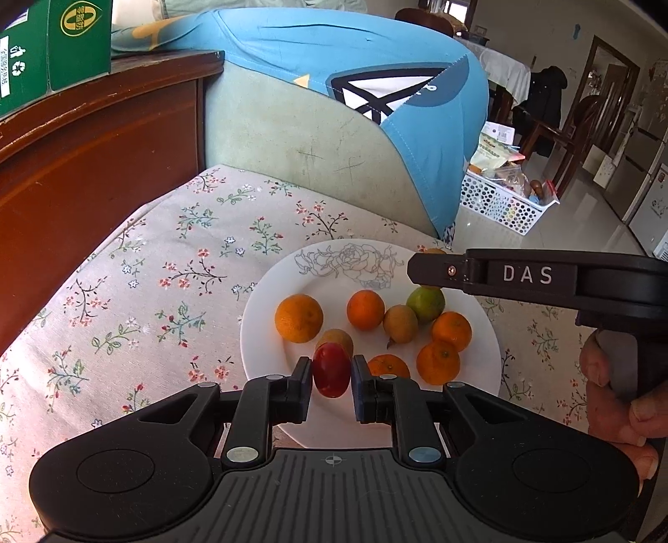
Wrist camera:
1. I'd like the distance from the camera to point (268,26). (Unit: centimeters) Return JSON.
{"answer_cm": 23.8}
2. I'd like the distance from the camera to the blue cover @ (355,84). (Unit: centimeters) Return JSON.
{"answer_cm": 25.5}
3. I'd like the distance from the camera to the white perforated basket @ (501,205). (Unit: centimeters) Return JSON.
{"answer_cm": 106.0}
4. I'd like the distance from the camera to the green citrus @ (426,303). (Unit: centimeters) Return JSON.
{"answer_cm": 23.5}
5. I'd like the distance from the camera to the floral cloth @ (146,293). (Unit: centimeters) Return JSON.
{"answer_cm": 23.2}
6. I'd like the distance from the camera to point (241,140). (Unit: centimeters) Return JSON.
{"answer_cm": 34.4}
